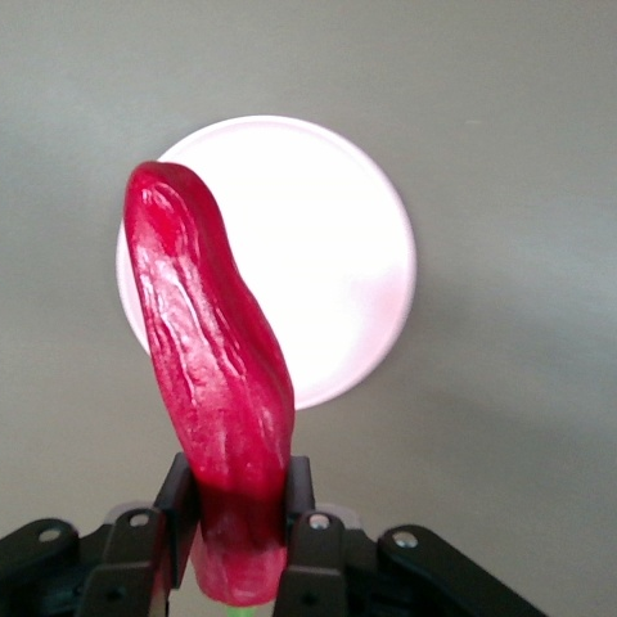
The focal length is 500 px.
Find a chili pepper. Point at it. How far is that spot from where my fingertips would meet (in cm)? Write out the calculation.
Where the fingertips would meet: pixel (241, 502), depth: about 16.4 cm
Chili pepper: pixel (221, 373), depth: about 12.6 cm
Ahead = object depth - fingertip depth = 12.6 - 16.4 = -3.8 cm
Right of the fingertips: about -0.2 cm
Down from the fingertips: about -4.7 cm
Distance = sqrt(ahead^2 + right^2 + down^2) = sqrt((-3.8)^2 + (-0.2)^2 + (-4.7)^2) = 6.0 cm
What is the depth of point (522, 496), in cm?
36.2
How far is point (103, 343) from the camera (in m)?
0.382
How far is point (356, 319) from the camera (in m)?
0.347
